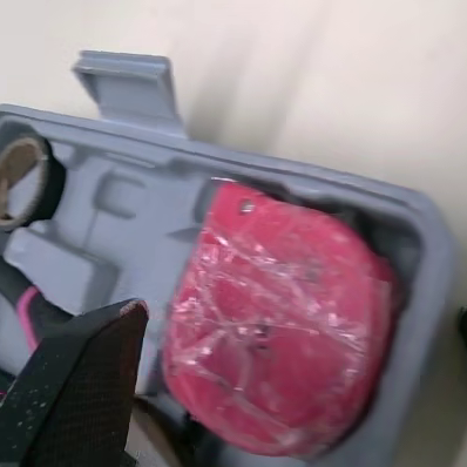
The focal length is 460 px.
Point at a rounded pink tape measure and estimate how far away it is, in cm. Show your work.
Location: (276, 336)
Edges: (232, 444), (326, 214)
Size in pixels = sqrt((326 - 232)**2 + (444 - 214)**2) = 248 px
True size ~ 5.8 cm
Distance = focal length * true size / size in pixels = 460 * 5.8 / 248 = 10.8 cm
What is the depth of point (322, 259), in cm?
10.2
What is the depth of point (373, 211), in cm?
9.9
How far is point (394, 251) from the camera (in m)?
0.100
